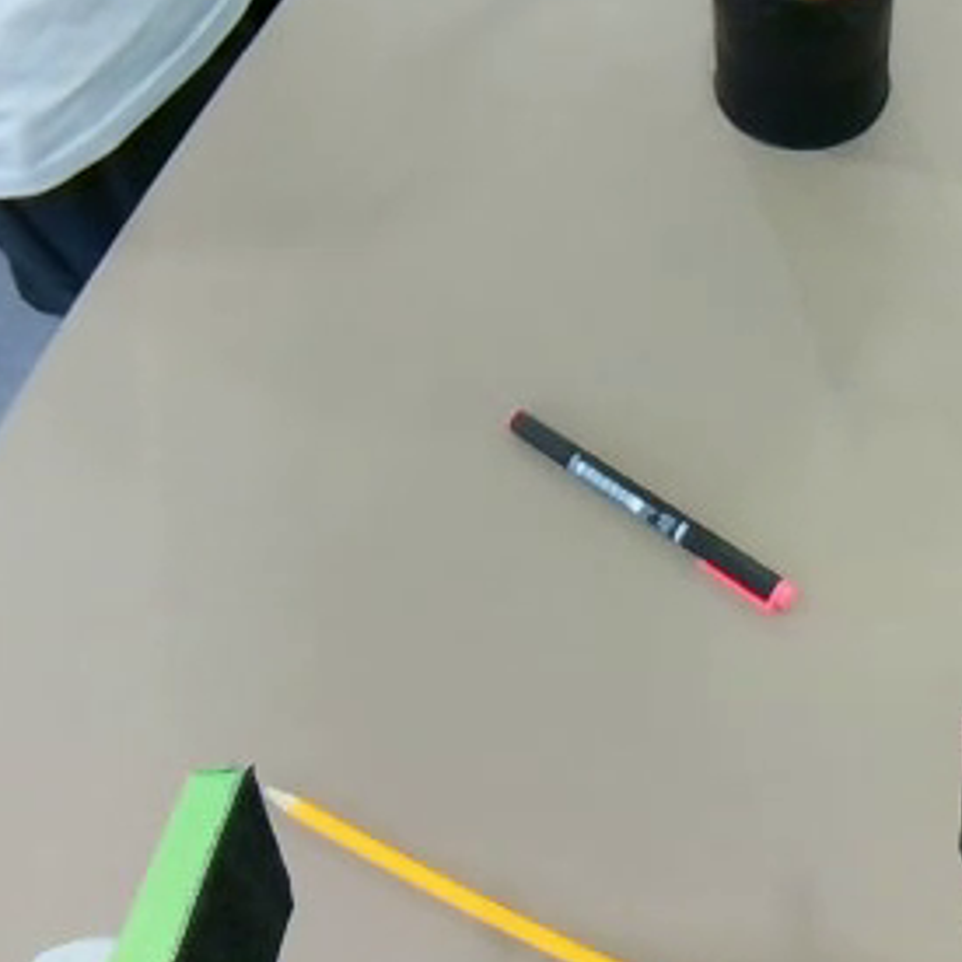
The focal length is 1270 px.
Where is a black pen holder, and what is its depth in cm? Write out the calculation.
Position in the image: (806, 15)
Edges: (715, 5), (890, 5)
Apparent size = 890 − 715 = 175 px
True size ≈ 7.2 cm
Distance from the camera = focal length × true size / apparent size = 1270 × 7.2 / 175 = 52.3 cm
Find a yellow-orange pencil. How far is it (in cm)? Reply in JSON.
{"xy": [484, 907], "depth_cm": 43.5}
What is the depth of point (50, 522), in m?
0.530
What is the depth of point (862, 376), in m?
0.512
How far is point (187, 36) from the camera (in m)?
0.767
